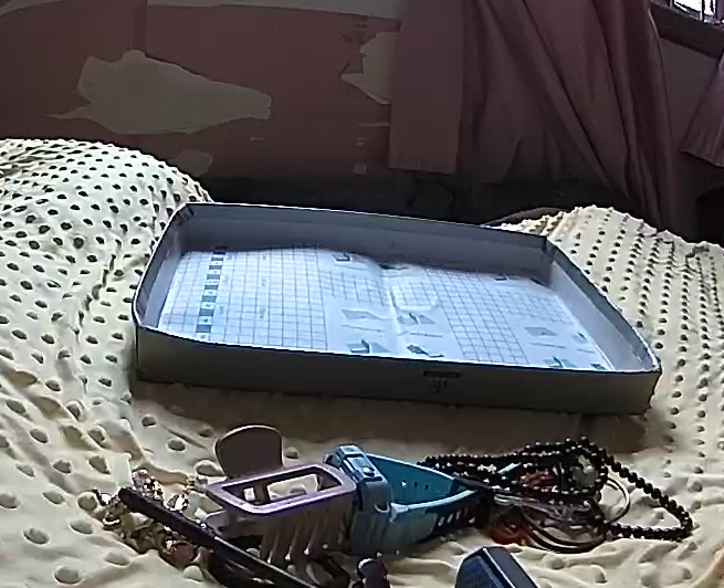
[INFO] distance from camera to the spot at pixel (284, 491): 0.29 m.
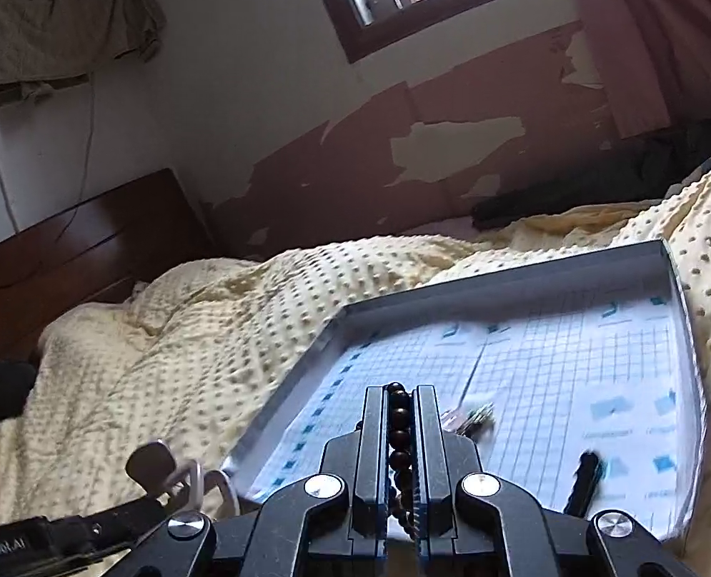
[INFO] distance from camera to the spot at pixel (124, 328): 0.91 m.
